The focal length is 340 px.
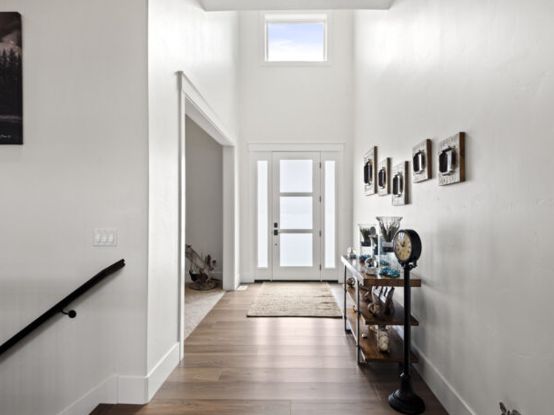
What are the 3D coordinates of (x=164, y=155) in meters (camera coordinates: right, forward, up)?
(-0.80, 2.48, 0.37)

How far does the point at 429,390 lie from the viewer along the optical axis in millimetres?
2254

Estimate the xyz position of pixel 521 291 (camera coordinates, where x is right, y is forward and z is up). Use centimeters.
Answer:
(101, 134, -35)

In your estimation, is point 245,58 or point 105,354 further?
point 245,58

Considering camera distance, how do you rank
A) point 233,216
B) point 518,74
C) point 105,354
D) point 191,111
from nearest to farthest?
point 518,74, point 105,354, point 191,111, point 233,216

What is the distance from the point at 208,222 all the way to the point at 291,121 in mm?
2209

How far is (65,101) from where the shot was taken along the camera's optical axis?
2256mm

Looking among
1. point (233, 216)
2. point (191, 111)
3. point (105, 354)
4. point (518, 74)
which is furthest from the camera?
point (233, 216)

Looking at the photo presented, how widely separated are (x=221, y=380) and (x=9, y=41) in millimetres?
2670

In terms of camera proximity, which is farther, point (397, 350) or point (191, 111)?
point (191, 111)

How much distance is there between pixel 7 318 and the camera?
229 centimetres

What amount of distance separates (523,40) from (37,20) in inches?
109

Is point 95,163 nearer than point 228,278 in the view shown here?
Yes

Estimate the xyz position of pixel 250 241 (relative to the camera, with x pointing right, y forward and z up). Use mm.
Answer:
(-430, 5696, -561)

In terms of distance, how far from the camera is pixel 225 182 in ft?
17.3

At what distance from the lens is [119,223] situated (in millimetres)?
2239

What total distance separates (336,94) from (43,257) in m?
4.77

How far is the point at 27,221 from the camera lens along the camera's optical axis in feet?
7.50

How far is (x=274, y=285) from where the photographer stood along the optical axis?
5432 mm

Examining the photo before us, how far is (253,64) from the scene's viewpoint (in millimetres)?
5724

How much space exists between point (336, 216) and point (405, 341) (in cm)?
360

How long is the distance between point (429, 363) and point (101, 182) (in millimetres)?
2519

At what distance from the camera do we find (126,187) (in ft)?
7.33
